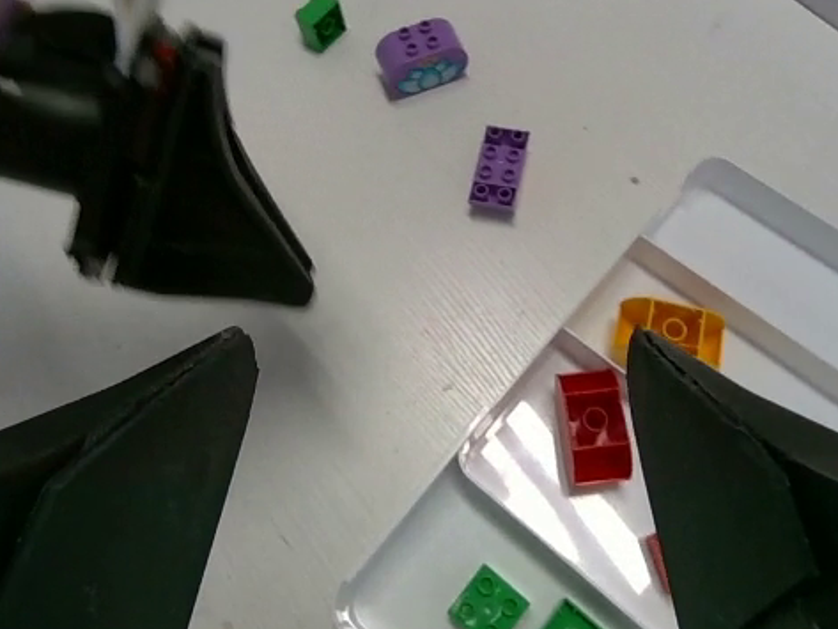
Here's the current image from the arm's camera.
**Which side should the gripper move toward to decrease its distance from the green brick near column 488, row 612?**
right

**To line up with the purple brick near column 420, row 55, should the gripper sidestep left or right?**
left

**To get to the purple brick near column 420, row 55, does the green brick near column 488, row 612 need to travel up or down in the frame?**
up

